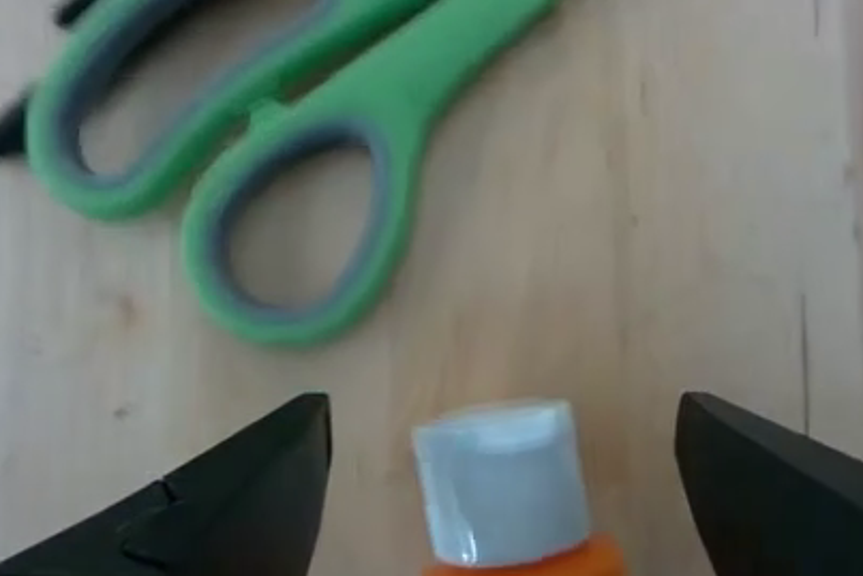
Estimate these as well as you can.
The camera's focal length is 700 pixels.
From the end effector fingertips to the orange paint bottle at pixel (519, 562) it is 21 mm.
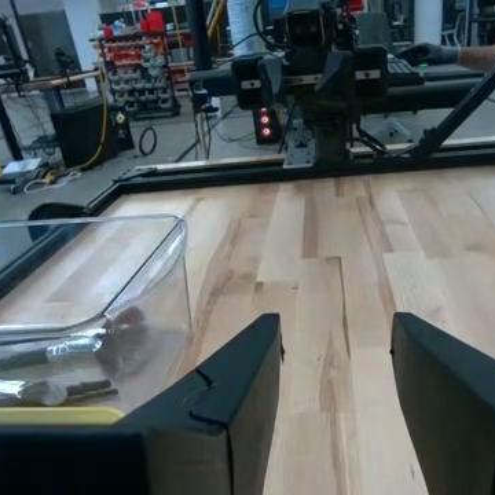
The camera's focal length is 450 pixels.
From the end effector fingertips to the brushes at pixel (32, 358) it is 345 mm.
